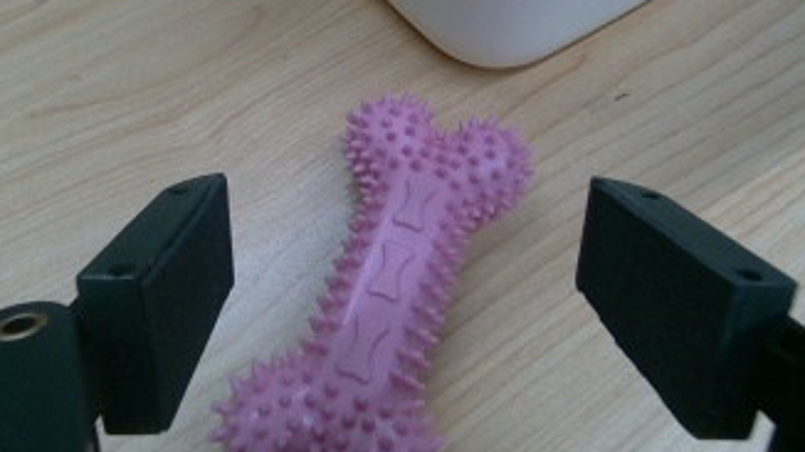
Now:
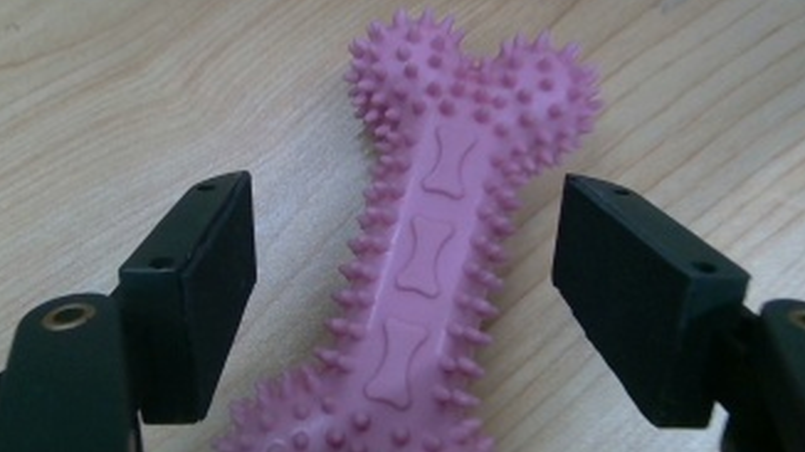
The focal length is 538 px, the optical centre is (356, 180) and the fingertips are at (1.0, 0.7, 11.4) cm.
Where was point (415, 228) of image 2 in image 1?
[385, 250]
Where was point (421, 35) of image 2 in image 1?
[400, 111]
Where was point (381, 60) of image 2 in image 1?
[370, 126]
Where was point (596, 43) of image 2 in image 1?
[538, 131]
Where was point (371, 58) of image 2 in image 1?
[362, 124]
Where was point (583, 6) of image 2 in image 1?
[530, 102]
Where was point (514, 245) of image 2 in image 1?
[463, 280]
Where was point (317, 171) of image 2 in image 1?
[312, 211]
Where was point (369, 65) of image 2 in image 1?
[360, 129]
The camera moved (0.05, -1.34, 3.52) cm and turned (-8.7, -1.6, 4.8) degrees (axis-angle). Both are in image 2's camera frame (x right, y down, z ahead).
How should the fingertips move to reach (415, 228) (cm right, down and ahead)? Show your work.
In image 1: (385, 250)
Lens distortion: small
Without the rotation = (385, 250) rotated by (8.7, 1.6, -4.8) degrees = (402, 165)
Disparity in y = 165 - 228 = -63 px
Pixels from centre = 165 - 180 = -15 px
Depth = (focal length * move down - pixels from centre * move ahead) / disparity = (538 * (-1.34) - (-15) * 3.52) / (-63) = (-720.92 - (-52.8)) / (-63) = -668.12 / (-63) = 10.6 cm
Right of the camera = (x - centre x) * depth / focal length = (415 - 356) * 10.6 / 538 = 1.2 cm
Down from the camera = (y - centre y) * depth / focal length = (228 - 180) * 10.6 / 538 = 0.9 cm
From the fingertips = (right, down, depth) - fingertips = (1.2, 0.9, 10.6) - (1.0, 0.7, 11.4) = (0.2, 0.2, -0.8) cm
Would closing now pinch that exact spot? yes
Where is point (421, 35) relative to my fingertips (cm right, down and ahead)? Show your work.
In image 1: (400, 111)
Lens distortion: small, but the shift is too small to rely on once the turn is undone
Depth: about 11.9 cm
Right of the camera = (x - centre x) * depth / focal length = (421 - 356) * 11.9 / 538 = 1.4 cm
Down from the camera = (y - centre y) * depth / focal length = (35 - 180) * 11.9 / 538 = -3.2 cm
From the fingertips = (right, down, depth) - fingertips = (1.4, -3.2, 11.9) - (1.0, 0.7, 11.4) = (0.4, -3.9, 0.5) cm
Would closing now pinch that exact spot? no
